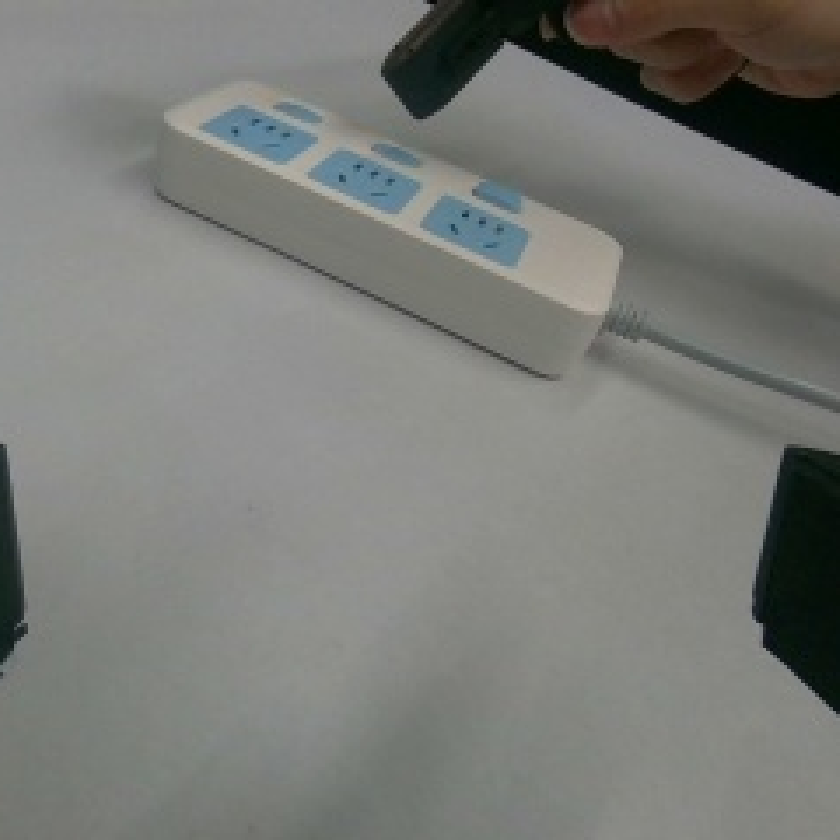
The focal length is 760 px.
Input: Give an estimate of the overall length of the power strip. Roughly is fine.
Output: About 6 inches
